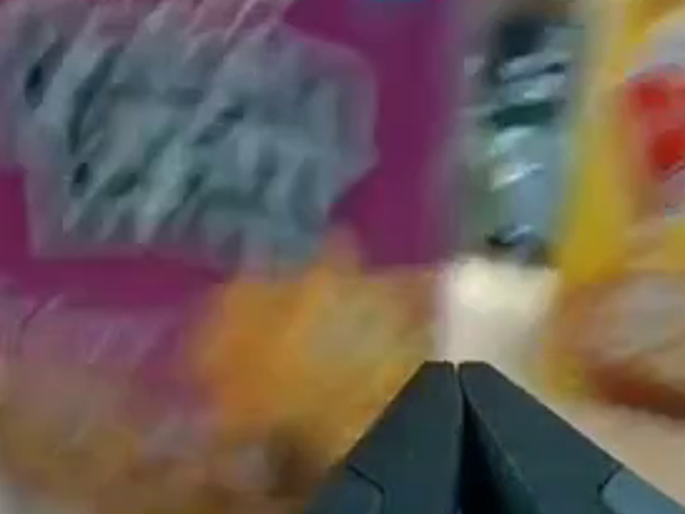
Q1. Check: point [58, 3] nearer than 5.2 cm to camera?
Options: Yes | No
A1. No

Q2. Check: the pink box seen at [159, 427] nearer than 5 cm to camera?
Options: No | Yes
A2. No

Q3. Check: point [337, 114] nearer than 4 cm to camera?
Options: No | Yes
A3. No

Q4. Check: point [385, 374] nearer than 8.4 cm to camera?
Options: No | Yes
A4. No

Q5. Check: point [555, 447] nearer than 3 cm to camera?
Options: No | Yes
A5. No

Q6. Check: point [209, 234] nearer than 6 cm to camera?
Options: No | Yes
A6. No

